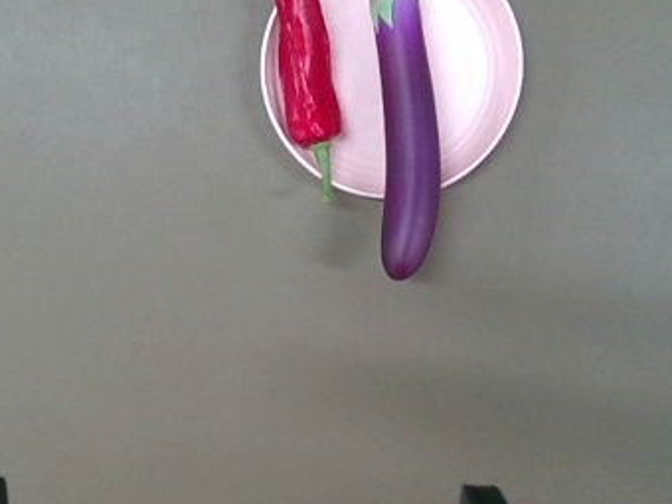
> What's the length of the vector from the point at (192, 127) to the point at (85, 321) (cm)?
The distance is about 18.3cm.
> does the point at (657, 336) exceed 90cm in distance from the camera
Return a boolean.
false
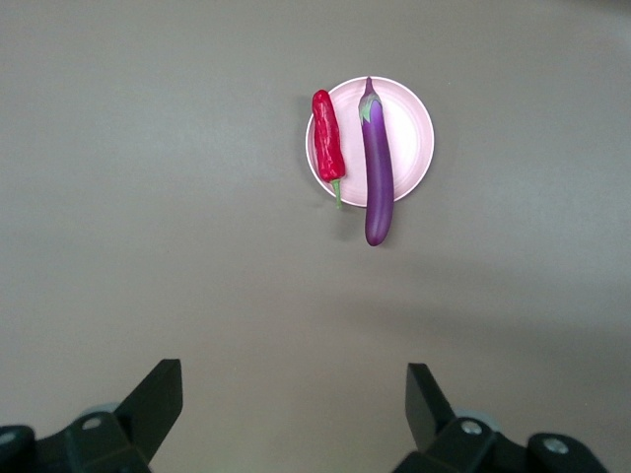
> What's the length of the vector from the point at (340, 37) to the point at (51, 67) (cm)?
The distance is about 47.5cm.
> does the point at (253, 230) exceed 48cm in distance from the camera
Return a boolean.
true
